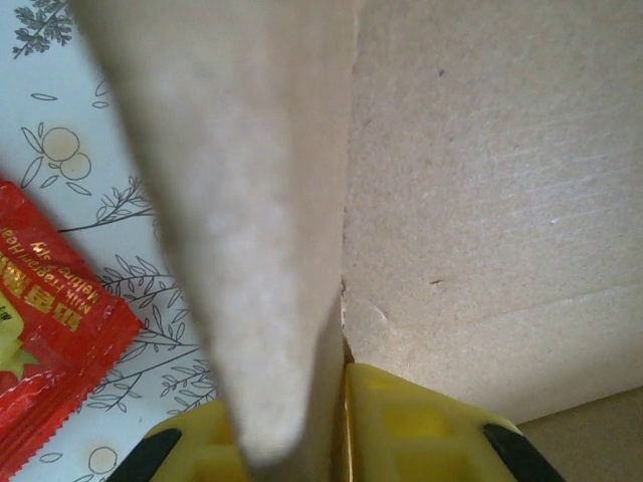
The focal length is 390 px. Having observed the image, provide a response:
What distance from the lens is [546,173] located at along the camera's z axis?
0.12m

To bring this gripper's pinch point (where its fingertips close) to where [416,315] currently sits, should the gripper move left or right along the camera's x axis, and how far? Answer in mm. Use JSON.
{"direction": "right", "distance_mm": 27}

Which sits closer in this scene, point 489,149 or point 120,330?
point 120,330

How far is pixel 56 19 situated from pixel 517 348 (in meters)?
0.18

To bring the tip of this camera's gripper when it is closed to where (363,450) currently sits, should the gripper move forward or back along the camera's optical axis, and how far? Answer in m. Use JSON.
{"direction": "back", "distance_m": 0.036}

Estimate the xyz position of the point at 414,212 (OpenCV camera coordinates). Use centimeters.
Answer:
(2.8, -0.9, 12.1)

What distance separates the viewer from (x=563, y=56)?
122 millimetres

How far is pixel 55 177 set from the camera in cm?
11.3

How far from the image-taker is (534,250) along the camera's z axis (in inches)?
5.08

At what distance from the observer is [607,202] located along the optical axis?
12.9 cm

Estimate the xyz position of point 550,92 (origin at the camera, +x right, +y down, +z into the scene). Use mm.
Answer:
(71, -47, 123)

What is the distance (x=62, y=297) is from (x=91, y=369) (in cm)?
2.0

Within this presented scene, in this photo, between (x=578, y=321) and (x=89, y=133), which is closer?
(x=89, y=133)

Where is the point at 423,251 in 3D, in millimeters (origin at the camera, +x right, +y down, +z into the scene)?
(31, 3, 122)

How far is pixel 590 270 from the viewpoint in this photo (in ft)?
0.44

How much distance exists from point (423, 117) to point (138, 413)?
125mm

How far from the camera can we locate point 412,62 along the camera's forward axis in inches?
4.62

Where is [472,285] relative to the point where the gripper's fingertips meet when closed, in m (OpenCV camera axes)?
(0.046, -0.020, 0.033)

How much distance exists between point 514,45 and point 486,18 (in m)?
0.01

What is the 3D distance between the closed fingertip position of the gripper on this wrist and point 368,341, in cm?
3.4

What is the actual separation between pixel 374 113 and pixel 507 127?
0.141ft

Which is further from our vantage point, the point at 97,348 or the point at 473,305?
the point at 473,305

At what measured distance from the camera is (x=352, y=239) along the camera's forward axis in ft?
0.40

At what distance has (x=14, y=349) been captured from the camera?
104 millimetres

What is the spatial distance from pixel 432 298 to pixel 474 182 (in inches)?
1.54
